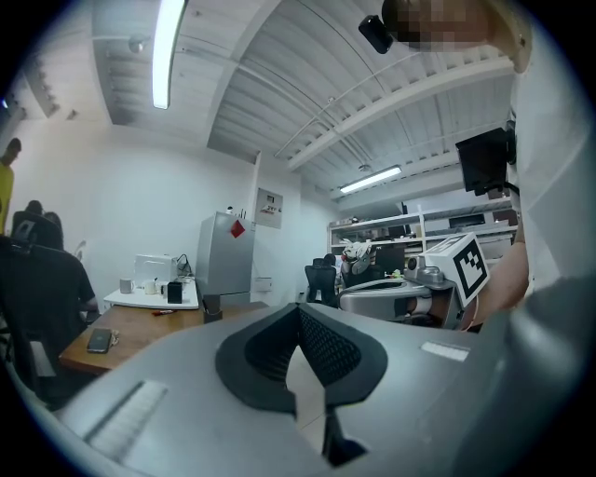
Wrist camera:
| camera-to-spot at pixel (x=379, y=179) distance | 213 centimeters. |
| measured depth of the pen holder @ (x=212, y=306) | 56 centimeters. |
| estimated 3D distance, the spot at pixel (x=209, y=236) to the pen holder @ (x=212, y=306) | 97 centimeters. |
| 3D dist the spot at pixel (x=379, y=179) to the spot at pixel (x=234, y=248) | 246 centimeters. |
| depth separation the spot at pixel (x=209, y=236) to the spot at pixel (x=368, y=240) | 147 centimeters. |
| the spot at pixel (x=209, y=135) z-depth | 155 centimeters. |
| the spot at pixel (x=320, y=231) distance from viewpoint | 331 centimeters. |
